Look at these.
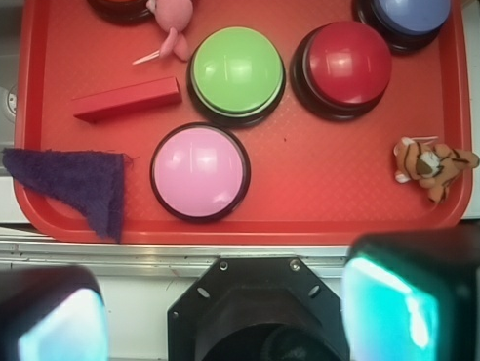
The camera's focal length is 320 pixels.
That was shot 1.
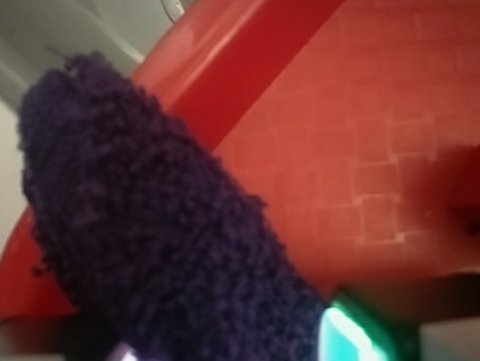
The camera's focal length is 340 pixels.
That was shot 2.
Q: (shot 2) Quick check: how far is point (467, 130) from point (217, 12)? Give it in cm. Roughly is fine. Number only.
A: 6
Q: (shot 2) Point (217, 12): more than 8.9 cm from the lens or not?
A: no
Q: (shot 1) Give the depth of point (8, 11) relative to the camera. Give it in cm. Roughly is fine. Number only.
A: 29
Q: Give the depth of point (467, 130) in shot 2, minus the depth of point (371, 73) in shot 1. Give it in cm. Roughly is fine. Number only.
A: -19
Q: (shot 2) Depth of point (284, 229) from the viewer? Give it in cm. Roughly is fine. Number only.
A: 7
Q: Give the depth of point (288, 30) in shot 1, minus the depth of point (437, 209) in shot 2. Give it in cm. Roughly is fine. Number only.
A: 22
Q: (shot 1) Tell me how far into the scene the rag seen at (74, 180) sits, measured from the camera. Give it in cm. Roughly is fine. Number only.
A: 26
